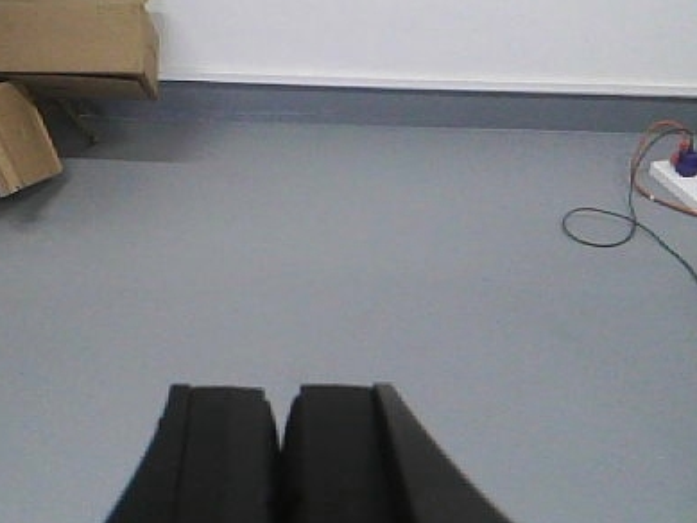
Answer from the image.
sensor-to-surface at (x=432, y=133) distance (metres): 2.3
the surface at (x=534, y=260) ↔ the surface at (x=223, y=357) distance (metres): 0.7
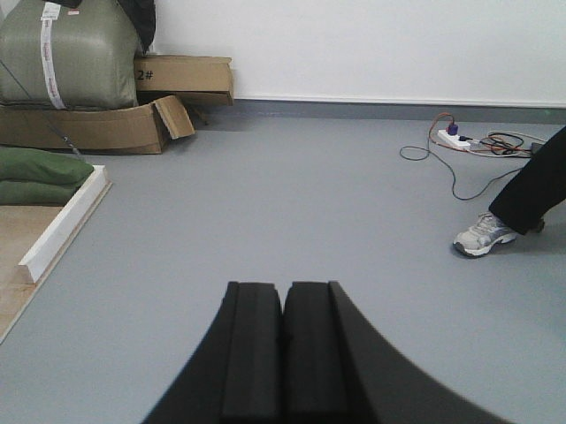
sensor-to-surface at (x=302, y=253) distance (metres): 1.6
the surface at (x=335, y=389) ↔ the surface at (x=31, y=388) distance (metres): 1.3
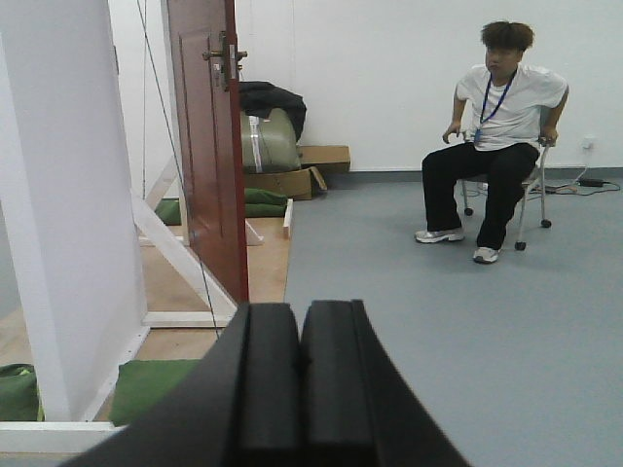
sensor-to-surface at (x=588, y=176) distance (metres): 4.3
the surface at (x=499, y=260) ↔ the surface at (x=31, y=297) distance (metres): 2.2
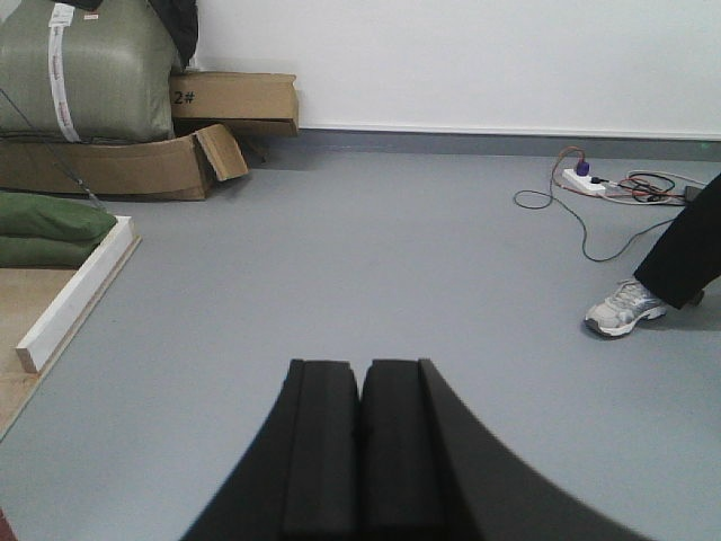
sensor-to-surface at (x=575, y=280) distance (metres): 1.8
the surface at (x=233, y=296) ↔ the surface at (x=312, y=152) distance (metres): 1.1
